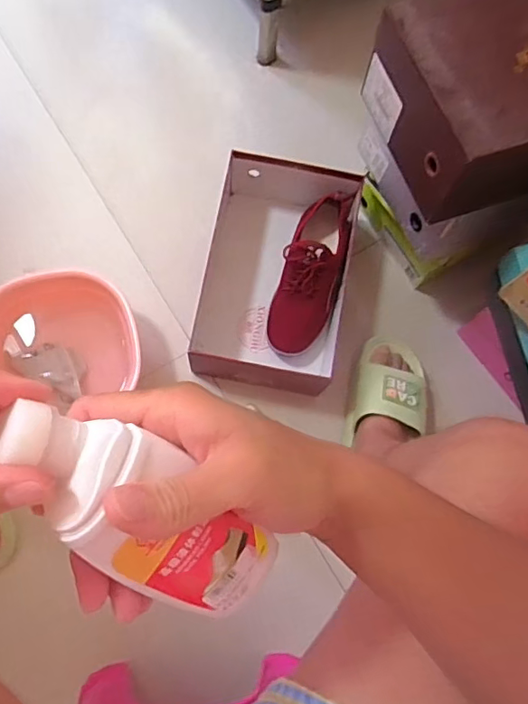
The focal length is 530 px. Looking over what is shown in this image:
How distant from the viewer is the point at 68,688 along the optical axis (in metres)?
0.69

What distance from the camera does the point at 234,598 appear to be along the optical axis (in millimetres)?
226

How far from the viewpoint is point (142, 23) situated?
3.453 feet

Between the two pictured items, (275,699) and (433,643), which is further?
(275,699)

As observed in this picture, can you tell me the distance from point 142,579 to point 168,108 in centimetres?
94.4

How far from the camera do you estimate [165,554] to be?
0.651 feet

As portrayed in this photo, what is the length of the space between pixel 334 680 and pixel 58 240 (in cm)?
81.7

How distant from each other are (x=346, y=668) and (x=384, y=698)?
0.03 metres

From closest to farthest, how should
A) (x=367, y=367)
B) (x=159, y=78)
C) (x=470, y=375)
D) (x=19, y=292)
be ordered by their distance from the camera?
1. (x=19, y=292)
2. (x=367, y=367)
3. (x=470, y=375)
4. (x=159, y=78)

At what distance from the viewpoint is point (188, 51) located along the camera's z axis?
102.8 cm

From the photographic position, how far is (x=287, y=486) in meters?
0.19

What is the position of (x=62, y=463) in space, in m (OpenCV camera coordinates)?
(-0.068, 0.038, 0.169)

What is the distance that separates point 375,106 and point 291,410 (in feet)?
1.42

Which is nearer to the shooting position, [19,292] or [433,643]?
[433,643]

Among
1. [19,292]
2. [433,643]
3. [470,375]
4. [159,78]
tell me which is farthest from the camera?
[159,78]

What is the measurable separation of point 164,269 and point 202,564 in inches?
28.38

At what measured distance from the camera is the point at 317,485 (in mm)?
207

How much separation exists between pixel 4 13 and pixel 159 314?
0.67 meters

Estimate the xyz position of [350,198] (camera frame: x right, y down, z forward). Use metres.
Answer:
(0.131, -0.239, 0.868)

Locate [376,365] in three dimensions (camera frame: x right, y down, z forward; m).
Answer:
(0.162, 0.024, 0.795)

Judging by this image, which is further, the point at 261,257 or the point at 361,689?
the point at 261,257

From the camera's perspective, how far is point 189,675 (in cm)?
74.7

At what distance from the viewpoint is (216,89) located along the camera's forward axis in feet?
3.24
